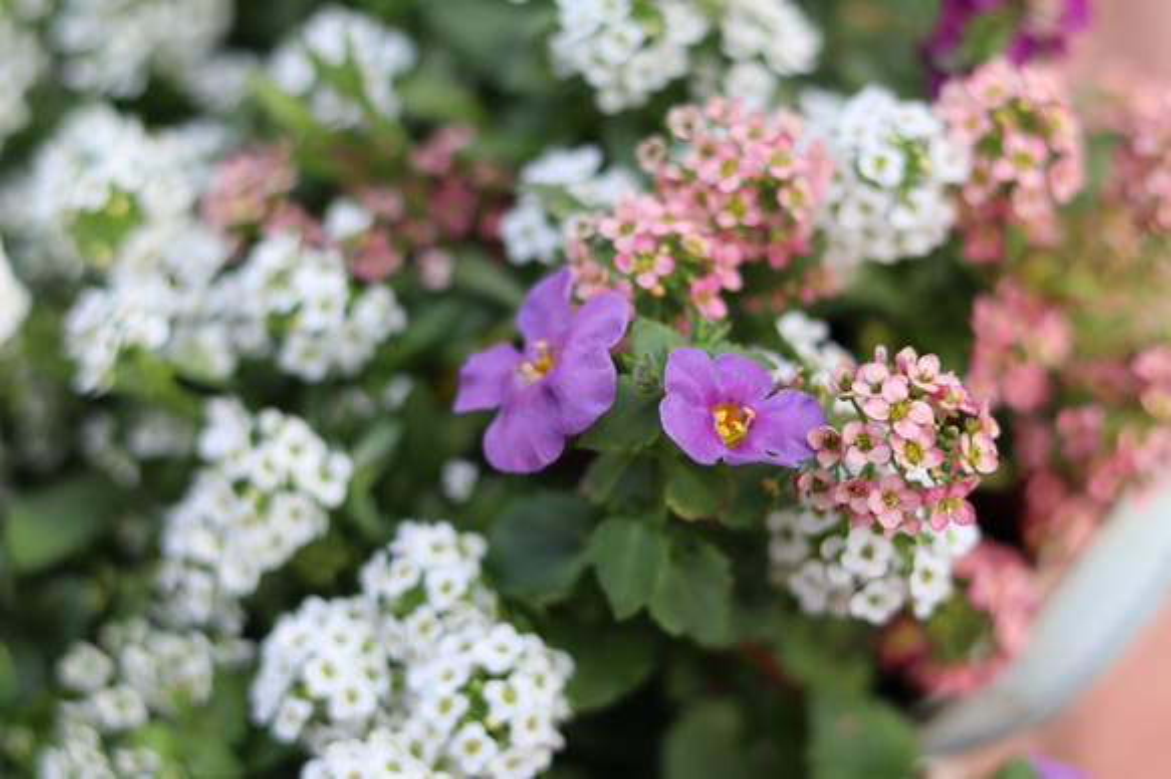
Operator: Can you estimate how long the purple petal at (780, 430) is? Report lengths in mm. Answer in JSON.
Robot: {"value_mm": 11}
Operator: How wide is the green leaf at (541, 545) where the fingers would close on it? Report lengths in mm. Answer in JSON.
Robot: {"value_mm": 11}
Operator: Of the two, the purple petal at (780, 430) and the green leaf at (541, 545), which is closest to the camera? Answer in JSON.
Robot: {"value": "purple petal"}
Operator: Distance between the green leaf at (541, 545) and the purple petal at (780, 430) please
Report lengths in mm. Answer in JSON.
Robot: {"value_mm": 41}
